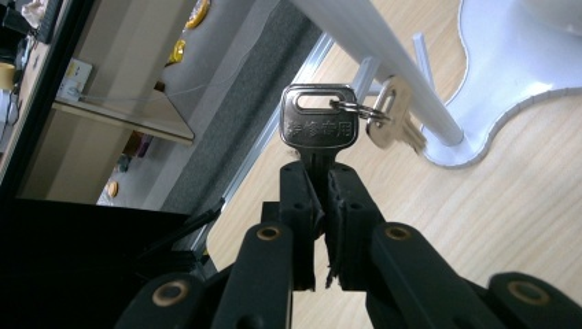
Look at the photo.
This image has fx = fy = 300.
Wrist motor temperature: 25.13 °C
Depth check: which is nearer the camera, point (91,87) or the silver key located at (319,126)?
Answer: The silver key located at (319,126)
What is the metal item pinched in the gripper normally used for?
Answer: Opening a lock
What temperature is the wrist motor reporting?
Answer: The wrist motor is reporting 25.13 °C.
How far apart, point to point, are point (40,51) and the post located at (383,67)?
Answer: 134.0 centimetres
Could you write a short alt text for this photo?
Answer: A black robotic gripper holds a key with a second key on its ring, above a light wooden table with a white stand.
I want the depth gap: how far behind the post located at (383,67) is point (126,136)?
Answer: 126.3 centimetres
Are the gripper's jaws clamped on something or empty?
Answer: Clamped on something
Which one is deeper in the image, point (40,51) or point (179,76)?
Answer: Point (179,76)
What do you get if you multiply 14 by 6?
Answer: Multiplying 14 by 6 gives 84.
